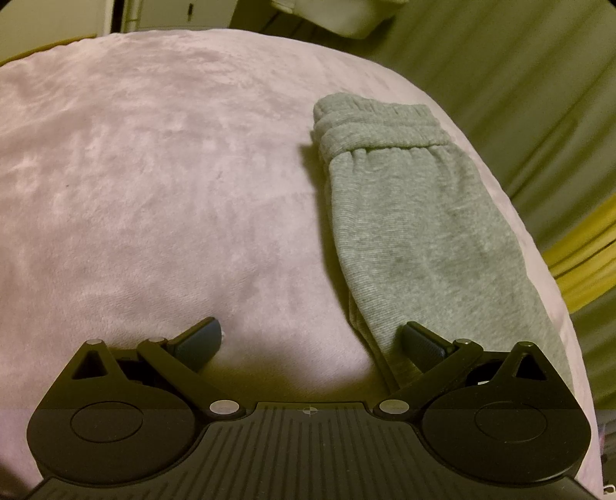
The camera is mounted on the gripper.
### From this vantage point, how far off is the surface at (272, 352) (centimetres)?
~15.3 cm

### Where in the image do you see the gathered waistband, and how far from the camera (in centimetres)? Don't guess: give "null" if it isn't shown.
(377, 127), 20.7 cm

